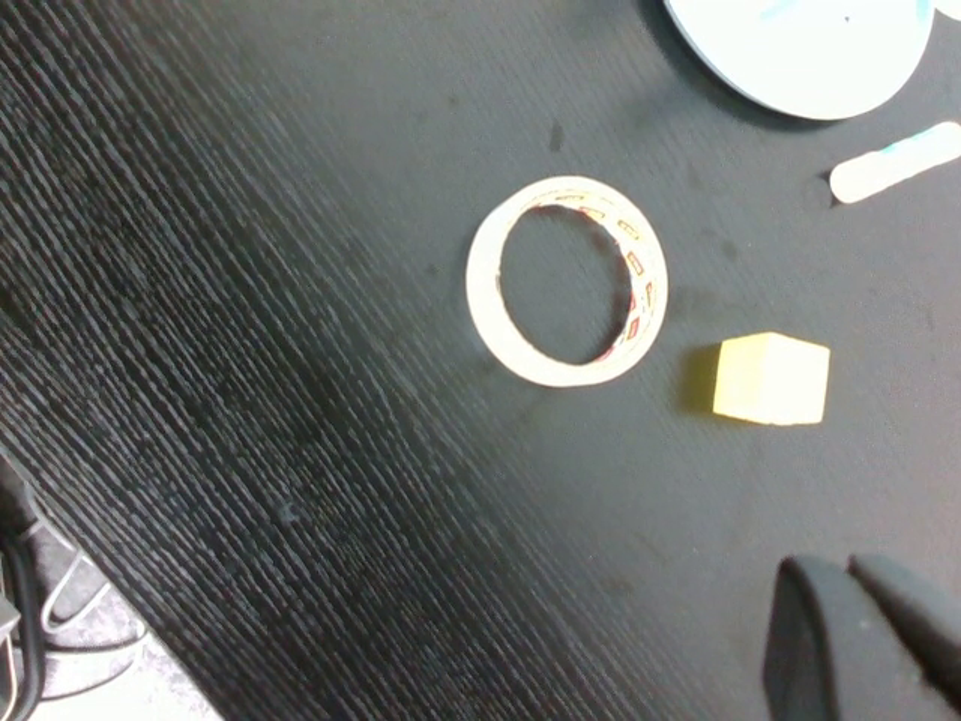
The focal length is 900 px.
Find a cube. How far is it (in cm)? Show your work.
Pixel: (772, 374)
Endpoints: (766, 422), (778, 334)
Span in pixels = sqrt((778 - 766)^2 + (422 - 334)^2) = 89 px
True span: about 4.4 cm
Depth = focal length * true span / span in pixels = 900 * 4.4 / 89 = 44.5 cm
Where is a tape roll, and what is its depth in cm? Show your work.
Pixel: (586, 196)
Endpoints: (558, 177), (575, 385)
Span in pixels = sqrt((575 - 558)^2 + (385 - 177)^2) = 209 px
True span: about 10.0 cm
Depth = focal length * true span / span in pixels = 900 * 10.0 / 209 = 43.1 cm
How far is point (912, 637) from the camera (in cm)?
9.4
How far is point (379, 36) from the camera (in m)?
0.426
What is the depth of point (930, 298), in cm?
55.1
